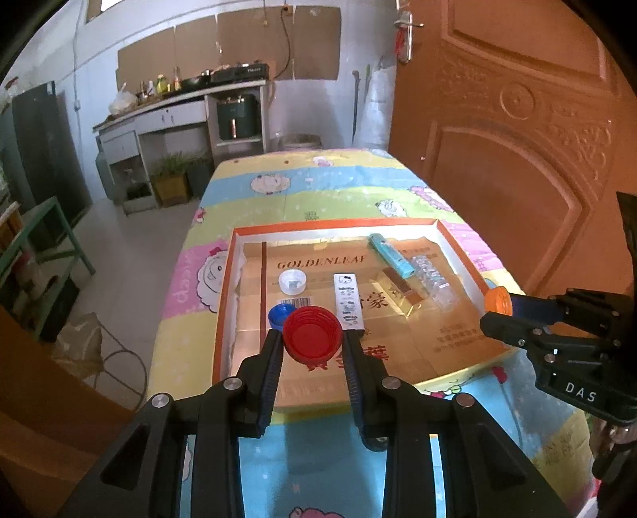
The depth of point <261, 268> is 0.303 m.
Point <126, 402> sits 0.590 m from the camera.
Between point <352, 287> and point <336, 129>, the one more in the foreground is point <352, 287>.
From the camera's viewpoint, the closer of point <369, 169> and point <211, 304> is point <211, 304>.
